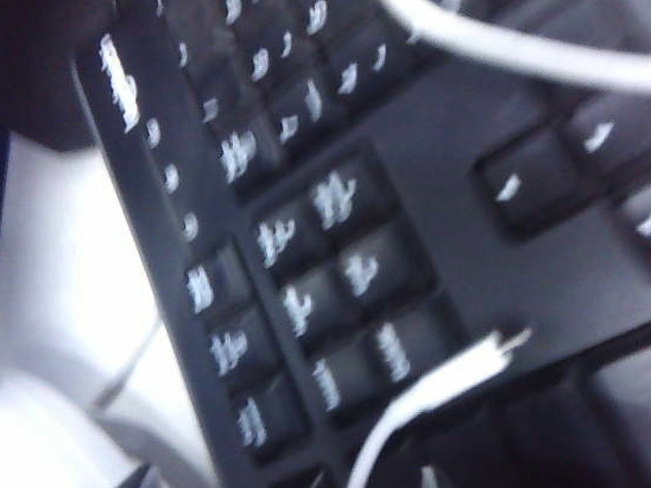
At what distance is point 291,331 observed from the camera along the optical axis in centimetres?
13.6

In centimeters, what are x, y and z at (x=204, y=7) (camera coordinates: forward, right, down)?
(15.5, -3.4, -6.6)

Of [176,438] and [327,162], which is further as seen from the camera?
[176,438]

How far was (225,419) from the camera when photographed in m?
0.145

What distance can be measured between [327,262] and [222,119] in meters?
0.052

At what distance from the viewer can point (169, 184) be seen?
0.527ft

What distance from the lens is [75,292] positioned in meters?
0.232

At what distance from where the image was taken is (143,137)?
16.7cm

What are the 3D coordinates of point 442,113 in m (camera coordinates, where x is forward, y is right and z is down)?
(0.121, 0.026, -0.029)

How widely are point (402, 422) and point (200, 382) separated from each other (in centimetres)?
6.1

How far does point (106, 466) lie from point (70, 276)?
0.318 ft

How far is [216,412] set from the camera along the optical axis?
0.147 meters

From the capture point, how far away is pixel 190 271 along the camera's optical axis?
154 millimetres

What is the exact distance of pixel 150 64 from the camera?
16.6 cm

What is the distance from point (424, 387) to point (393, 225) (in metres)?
0.037

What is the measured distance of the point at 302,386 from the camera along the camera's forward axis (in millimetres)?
134

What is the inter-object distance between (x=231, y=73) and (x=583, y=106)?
90 mm

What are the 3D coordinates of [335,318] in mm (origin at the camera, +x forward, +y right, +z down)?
(130, 2, 18)

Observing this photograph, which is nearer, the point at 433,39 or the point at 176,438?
the point at 433,39

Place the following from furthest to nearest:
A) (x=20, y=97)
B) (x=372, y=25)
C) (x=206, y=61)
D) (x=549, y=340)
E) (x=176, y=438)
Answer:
1. (x=20, y=97)
2. (x=176, y=438)
3. (x=206, y=61)
4. (x=372, y=25)
5. (x=549, y=340)

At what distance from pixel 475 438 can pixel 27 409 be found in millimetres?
141

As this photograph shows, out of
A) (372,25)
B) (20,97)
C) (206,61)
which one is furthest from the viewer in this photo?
(20,97)

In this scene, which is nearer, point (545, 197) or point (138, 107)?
point (545, 197)
